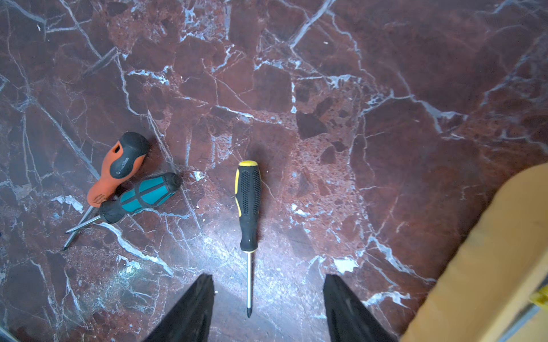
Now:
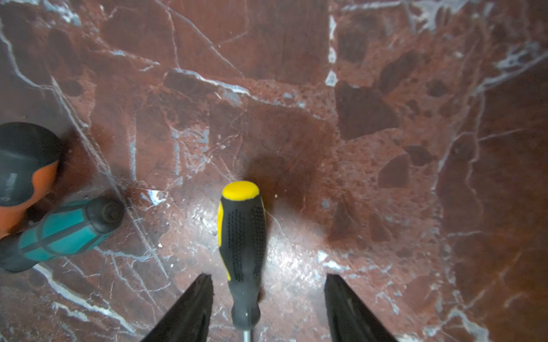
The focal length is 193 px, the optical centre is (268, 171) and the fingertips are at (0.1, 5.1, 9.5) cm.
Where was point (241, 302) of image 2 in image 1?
[246, 230]
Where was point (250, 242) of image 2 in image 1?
[252, 189]
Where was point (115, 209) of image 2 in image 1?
[177, 179]
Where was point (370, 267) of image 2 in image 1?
[321, 212]
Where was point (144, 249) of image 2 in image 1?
[187, 210]
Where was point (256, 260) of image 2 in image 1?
[255, 201]
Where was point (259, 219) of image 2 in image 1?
[257, 177]
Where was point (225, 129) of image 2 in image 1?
[240, 135]
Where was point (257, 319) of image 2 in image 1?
[256, 247]
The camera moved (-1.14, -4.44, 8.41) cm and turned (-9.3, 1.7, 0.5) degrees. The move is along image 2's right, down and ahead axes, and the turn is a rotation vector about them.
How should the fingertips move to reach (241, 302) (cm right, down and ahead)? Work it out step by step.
Same point in image 1: (246, 230)
Lens distortion: small
Corrected for the turn = (246, 230) rotated by (9.3, -1.7, -0.5) degrees = (241, 197)
Parallax in y = 197 - 302 = -105 px
Pixels from centre = 197 - 171 = 26 px
Depth = (focal length * move down - pixels from centre * move ahead) / parallax = (193 * (-4.44) - 26 * 8.41) / (-105) = (-856.92 - 218.66) / (-105) = -1075.58 / (-105) = 10.2 cm
Right of the camera: about -1.4 cm
Down from the camera: about 6.4 cm
From the fingertips = (right, down, depth) - fingertips = (-1.4, 6.4, 10.2) - (0.1, 5.1, 9.5) = (-1.5, 1.3, 0.7) cm
Would closing now pinch that exact spot? maybe
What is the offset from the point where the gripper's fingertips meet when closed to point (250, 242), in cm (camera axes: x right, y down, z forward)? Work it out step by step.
Same point in image 1: (252, 189)
Lens distortion: small
Corrected for the turn = (252, 189) rotated by (9.3, -1.7, -0.5) degrees = (246, 158)
Parallax in y = 158 - 242 = -84 px
Pixels from centre = 158 - 171 = -13 px
Depth = (focal length * move down - pixels from centre * move ahead) / parallax = (193 * (-4.44) - (-13) * 8.41) / (-84) = (-856.92 - (-109.33)) / (-84) = -747.59 / (-84) = 8.9 cm
Right of the camera: about -0.8 cm
Down from the camera: about 3.0 cm
From the fingertips = (right, down, depth) - fingertips = (-0.8, 3.0, 8.9) - (0.1, 5.1, 9.5) = (-0.9, -2.1, -0.6) cm
Would closing now pinch that exact spot? no
